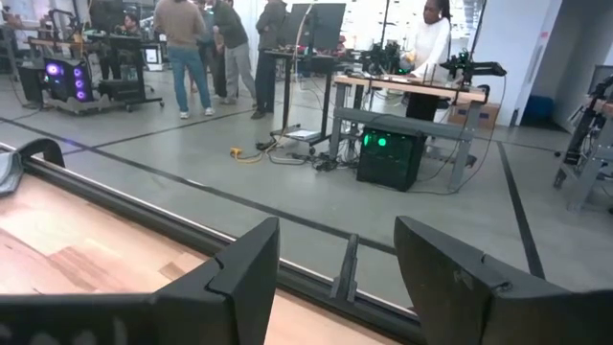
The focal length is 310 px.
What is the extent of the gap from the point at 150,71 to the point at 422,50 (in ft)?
15.324

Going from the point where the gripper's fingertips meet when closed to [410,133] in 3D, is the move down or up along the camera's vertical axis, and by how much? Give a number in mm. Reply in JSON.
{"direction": "up", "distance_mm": 324}

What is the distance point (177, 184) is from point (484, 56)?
15.944ft

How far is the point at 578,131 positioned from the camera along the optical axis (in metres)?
2.522

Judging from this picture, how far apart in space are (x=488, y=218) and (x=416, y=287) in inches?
96.49

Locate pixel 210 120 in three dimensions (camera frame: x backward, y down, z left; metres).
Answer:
(-4.077, -0.700, 1.268)

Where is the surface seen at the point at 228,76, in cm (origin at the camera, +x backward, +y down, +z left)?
(-432.3, -135.5, 109.3)

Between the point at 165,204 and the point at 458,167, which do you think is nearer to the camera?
the point at 165,204

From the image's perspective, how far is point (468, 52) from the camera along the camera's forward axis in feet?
8.421

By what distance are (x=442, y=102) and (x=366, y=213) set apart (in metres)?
1.286

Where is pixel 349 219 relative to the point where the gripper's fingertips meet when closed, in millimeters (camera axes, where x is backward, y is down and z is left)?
(-1938, 284, -265)

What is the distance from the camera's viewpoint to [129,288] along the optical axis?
30.4 cm

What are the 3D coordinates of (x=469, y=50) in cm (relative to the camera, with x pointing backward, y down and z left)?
(-283.5, -113.1, -149.0)

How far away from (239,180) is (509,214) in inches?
80.38

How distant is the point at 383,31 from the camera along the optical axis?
10.000 feet

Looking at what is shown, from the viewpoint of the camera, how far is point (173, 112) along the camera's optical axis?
14.035ft

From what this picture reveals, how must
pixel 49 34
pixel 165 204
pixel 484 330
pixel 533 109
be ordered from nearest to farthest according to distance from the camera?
1. pixel 484 330
2. pixel 165 204
3. pixel 49 34
4. pixel 533 109

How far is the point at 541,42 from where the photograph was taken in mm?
4632

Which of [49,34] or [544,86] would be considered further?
[544,86]

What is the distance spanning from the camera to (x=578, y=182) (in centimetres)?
233.4

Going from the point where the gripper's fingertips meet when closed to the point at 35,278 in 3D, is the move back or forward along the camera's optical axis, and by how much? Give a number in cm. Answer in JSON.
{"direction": "forward", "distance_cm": 19.8}

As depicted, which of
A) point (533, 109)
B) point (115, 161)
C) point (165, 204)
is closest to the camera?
point (165, 204)

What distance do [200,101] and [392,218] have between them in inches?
131.39

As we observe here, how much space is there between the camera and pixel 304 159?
301.0cm

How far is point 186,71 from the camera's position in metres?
3.942

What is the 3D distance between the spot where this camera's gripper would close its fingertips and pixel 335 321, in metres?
0.212

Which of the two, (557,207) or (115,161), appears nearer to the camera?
(557,207)
